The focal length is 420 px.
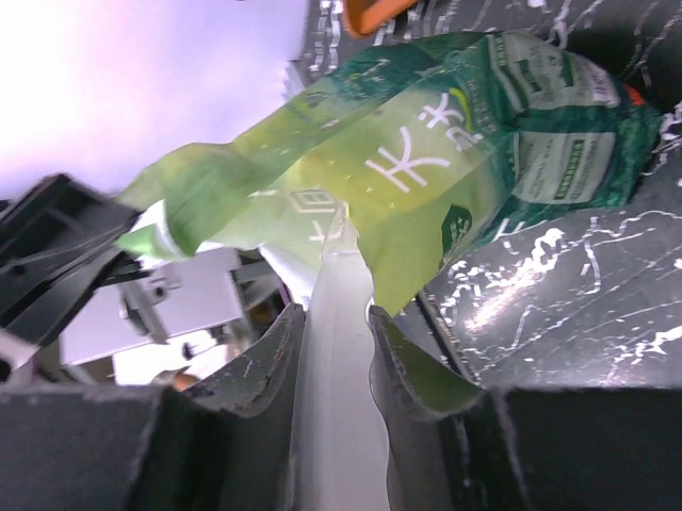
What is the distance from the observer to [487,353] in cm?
44.0

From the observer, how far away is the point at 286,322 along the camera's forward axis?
122mm

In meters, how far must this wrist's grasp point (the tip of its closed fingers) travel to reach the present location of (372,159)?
0.073

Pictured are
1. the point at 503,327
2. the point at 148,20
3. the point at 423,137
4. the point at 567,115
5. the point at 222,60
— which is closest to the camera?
the point at 423,137

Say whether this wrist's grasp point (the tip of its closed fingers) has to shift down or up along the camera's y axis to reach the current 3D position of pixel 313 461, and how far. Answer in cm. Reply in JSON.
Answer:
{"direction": "down", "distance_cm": 2.9}

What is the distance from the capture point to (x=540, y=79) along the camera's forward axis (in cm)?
22.1

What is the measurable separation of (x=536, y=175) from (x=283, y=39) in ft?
2.036

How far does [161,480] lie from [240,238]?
184 mm

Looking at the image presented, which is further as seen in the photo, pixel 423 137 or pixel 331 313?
pixel 423 137

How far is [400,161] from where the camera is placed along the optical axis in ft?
0.605

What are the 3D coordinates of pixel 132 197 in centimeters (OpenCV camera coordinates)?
(-13.2, -3.9, 25.7)

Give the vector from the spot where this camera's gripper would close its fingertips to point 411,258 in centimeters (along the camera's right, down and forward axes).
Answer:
(2.9, -2.0, 2.3)

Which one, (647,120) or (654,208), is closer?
(647,120)

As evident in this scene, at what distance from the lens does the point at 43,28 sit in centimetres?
57.0

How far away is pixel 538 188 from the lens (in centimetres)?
24.1

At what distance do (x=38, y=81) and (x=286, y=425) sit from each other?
0.765 meters

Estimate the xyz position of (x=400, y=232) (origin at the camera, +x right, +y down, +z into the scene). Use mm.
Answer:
(22, -11, 169)

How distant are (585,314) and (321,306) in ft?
0.879

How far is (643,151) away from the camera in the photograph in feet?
0.762

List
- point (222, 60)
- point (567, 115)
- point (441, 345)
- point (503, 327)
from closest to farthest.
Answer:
point (567, 115) → point (503, 327) → point (441, 345) → point (222, 60)

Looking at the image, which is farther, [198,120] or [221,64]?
[198,120]

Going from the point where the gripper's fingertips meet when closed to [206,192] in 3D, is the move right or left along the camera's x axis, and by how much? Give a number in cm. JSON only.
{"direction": "left", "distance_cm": 7.0}

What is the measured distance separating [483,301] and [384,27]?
1.073ft

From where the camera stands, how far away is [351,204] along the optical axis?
17.2 cm

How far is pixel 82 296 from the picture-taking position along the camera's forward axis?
26.8 centimetres

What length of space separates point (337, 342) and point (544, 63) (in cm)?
20.0

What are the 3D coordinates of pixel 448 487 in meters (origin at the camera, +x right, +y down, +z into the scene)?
(0.013, 0.029, 0.053)
